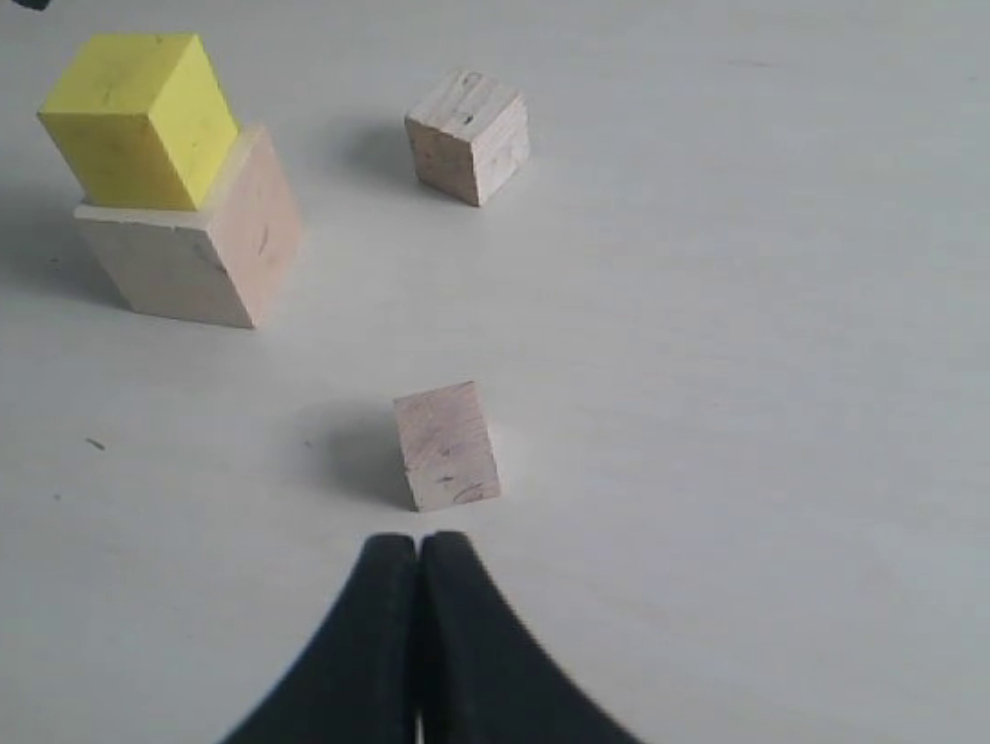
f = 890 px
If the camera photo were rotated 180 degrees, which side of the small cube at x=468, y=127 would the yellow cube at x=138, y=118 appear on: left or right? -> right
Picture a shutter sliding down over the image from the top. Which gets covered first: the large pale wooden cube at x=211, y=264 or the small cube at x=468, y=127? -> the small cube
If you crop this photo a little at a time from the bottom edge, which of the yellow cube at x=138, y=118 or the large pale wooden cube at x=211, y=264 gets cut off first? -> the large pale wooden cube
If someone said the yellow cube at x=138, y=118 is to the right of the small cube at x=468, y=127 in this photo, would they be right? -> no
